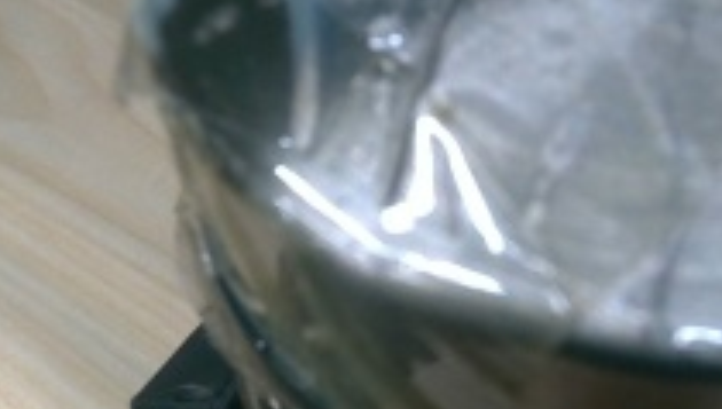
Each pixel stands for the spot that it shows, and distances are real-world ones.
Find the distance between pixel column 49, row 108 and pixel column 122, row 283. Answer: About 0.061 metres.
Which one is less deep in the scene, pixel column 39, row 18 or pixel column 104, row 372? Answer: Pixel column 104, row 372.
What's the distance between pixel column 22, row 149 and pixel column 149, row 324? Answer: About 0.063 metres.
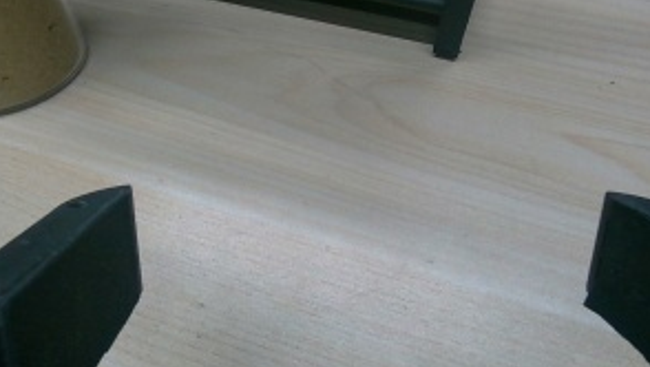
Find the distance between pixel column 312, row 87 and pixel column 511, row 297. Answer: About 0.122 metres.
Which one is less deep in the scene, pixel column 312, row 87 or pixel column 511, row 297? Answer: Pixel column 511, row 297.
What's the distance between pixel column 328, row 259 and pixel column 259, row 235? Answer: About 0.026 metres.
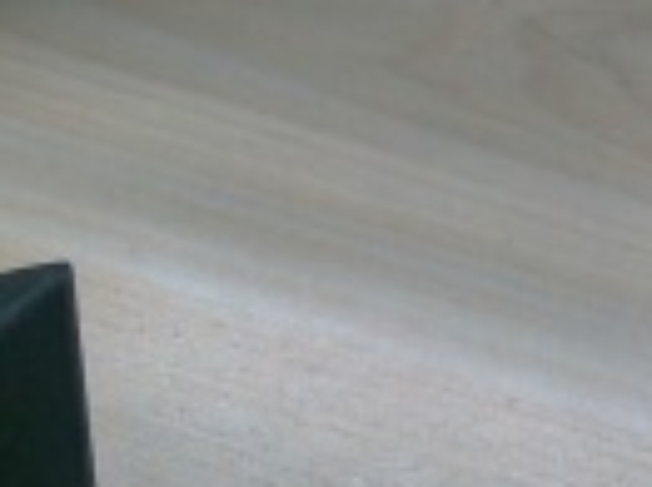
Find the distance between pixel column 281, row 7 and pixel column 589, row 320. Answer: About 0.100 metres.
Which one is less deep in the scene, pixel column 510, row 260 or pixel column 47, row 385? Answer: Pixel column 47, row 385.
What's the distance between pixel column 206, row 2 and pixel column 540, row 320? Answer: About 0.106 metres.
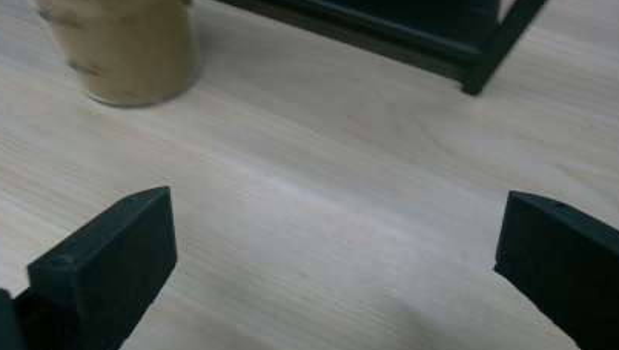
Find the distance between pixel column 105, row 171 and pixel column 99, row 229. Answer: About 0.132 metres.
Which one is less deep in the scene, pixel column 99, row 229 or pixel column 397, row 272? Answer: Pixel column 99, row 229.
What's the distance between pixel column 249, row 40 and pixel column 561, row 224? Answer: About 0.231 metres.
